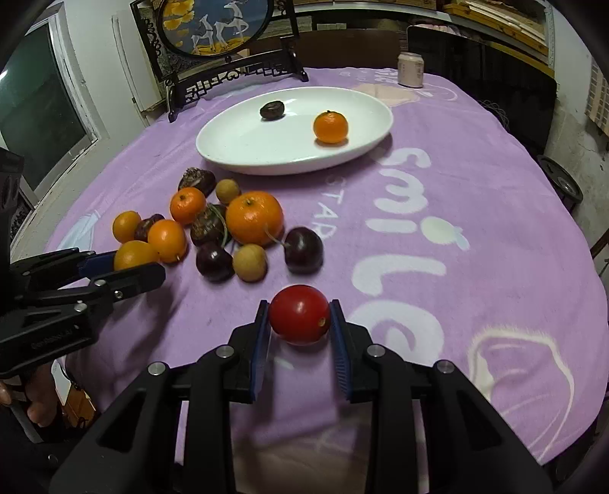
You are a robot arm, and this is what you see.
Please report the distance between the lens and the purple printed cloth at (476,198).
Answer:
17.9 cm
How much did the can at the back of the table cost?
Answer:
The photo doesn't show the can's price, so I can't tell.
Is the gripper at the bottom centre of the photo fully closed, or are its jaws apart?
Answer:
Its jaws are apart, with a round red item between their tips.
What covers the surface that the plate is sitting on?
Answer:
The plate sits on a light purple cloth printed with pale letters and shapes.
